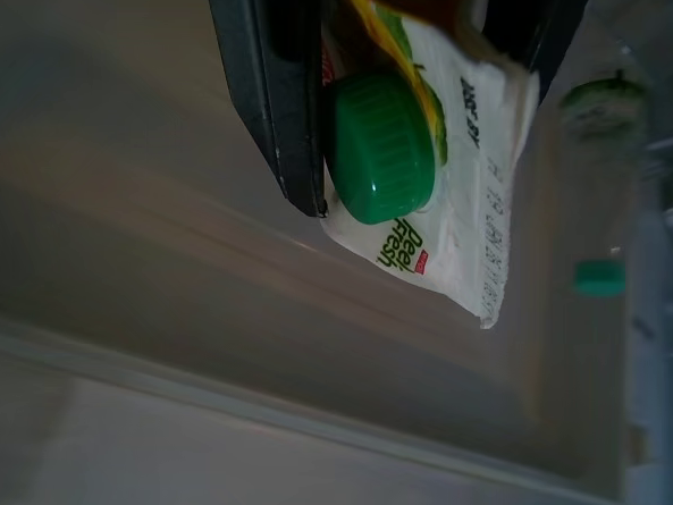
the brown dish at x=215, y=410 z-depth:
Not in the image.
